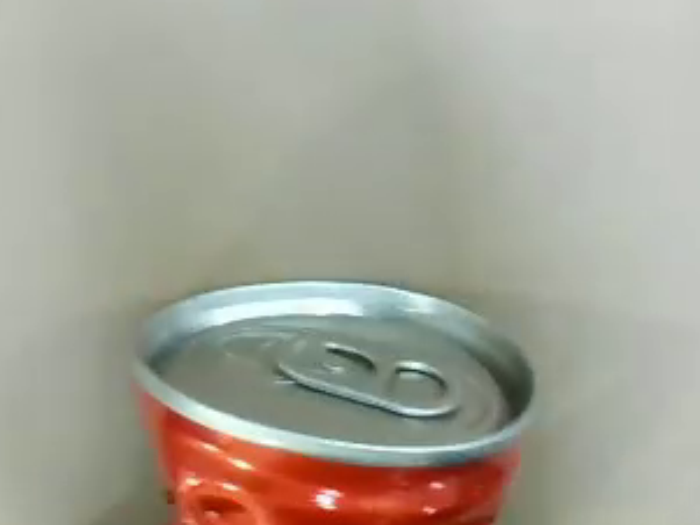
> Estimate the distance between the camera and point column 136, row 498. I need it in mm.
From the lens, point column 136, row 498 is about 137 millimetres away.
> Estimate the distance between the camera and point column 324, row 182. I need it in mm.
From the lens, point column 324, row 182 is about 126 millimetres away.
> Estimate the distance between the camera and point column 394, row 293. I need it in mm.
From the lens, point column 394, row 293 is about 130 millimetres away.
